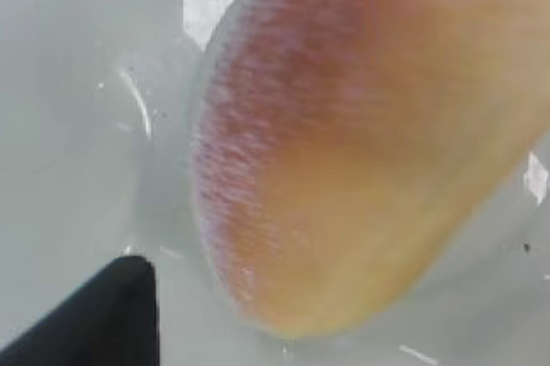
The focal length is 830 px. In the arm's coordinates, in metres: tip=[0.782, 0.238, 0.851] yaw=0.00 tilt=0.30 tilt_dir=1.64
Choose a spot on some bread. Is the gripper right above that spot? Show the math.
Bread: pixel (428, 27)
Where the gripper would land: (380, 261)
Error right in the picture: about 0.008 m
Error up in the picture: about 0.041 m
Picture right, in the arm's axes = (cos(yaw), sin(yaw)) = (cos(0.00), sin(0.00)) = (1.000, 0.000)
Picture up, in the arm's axes = (-sin(yaw), cos(yaw)) = (0.000, 1.000)
Move = error right * picture right + error up * picture up = 0.008 * (1.000, 0.000) + 0.041 * (0.000, 1.000) = (0.008, 0.041) m
New position = tip + move = (0.782, 0.238) + (0.008, 0.041) = (0.790, 0.279) m
Length of the move = sqrt(0.008^2 + 0.041^2) = 0.042 m
Lined up (within 0.02 m)? 0.042 >= 0.02, so no
